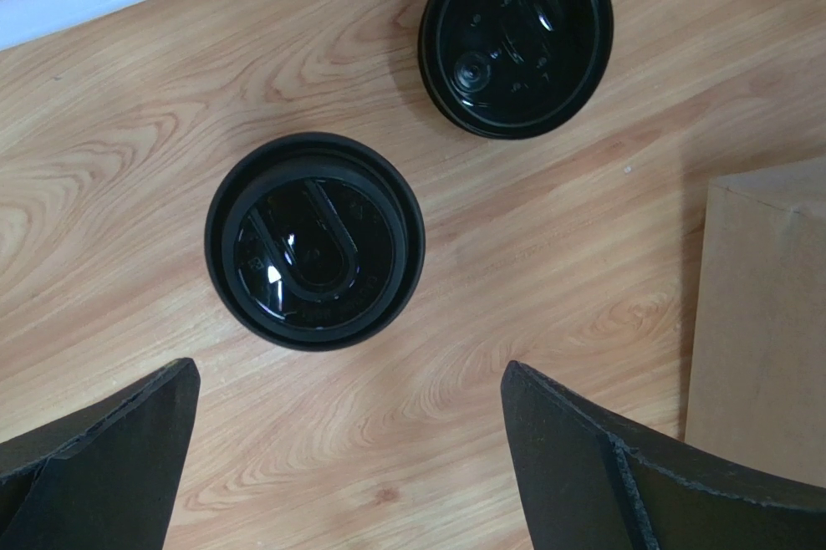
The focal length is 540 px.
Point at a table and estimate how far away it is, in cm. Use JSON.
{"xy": [61, 251], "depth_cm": 31.0}
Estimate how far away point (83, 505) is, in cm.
8.6
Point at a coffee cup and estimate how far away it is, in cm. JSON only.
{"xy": [316, 241], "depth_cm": 20.8}
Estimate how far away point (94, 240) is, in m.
0.308
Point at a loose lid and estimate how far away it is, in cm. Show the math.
Location: (516, 57)
Opposite edges: (420, 70), (604, 70)
Size in pixels = 604 - 420 = 184 px
Actual size ~ 9.0 cm
Distance from the camera = focal length * actual size / size in pixels = 540 * 9.0 / 184 = 26.4 cm
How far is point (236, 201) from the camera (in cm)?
20.3
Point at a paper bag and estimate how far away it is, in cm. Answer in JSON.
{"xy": [789, 326], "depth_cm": 24.9}
